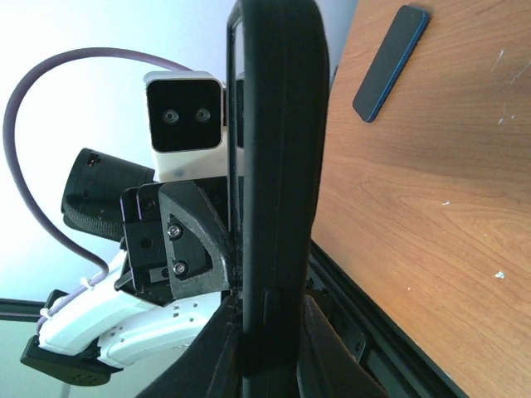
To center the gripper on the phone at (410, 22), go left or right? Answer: Right
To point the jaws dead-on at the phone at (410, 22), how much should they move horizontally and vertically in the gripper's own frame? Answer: Right 17.3 cm, up 8.0 cm
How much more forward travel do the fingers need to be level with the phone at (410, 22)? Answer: 38.5 cm
